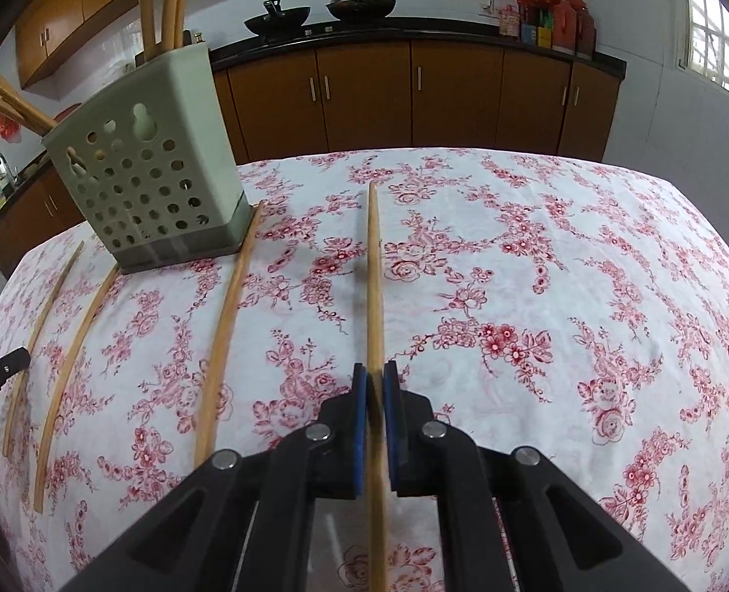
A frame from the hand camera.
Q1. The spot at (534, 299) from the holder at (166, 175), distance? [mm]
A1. 234 mm

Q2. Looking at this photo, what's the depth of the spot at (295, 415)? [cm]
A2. 12.4 cm

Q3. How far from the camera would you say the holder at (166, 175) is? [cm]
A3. 14.8 cm

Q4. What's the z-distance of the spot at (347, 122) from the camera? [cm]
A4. 117.6 cm

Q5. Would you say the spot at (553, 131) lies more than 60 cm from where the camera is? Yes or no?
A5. yes

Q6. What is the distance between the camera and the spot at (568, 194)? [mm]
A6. 234 mm

